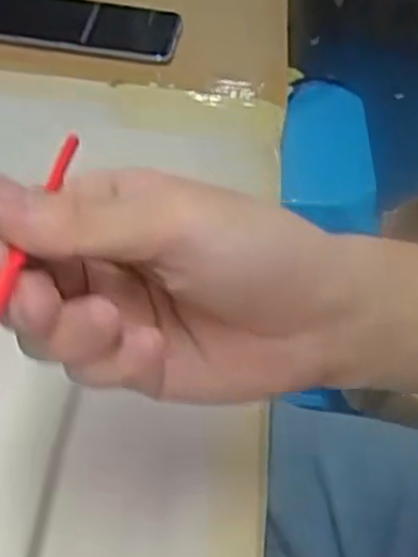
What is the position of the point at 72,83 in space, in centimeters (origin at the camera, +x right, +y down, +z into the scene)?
(-8.9, -12.9, 54.1)

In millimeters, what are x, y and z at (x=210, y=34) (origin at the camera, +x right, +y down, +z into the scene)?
(2, -189, 622)

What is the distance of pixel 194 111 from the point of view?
0.530 meters

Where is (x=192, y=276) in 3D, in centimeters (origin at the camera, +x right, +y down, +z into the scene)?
(-0.4, 0.0, 24.1)

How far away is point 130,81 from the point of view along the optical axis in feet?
1.824

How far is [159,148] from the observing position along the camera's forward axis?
51.2 centimetres

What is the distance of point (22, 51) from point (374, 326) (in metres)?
0.388

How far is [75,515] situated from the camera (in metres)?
0.310

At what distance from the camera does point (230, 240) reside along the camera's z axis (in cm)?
24.1

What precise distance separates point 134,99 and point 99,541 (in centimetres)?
32.4

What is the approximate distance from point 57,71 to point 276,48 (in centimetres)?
17.5

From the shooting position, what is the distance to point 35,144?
50.4 centimetres

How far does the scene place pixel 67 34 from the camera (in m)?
0.583

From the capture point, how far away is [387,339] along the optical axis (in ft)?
0.917

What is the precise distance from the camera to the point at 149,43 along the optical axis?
0.594 metres

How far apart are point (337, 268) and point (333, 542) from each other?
1.093 ft

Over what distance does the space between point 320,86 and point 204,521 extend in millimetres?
850
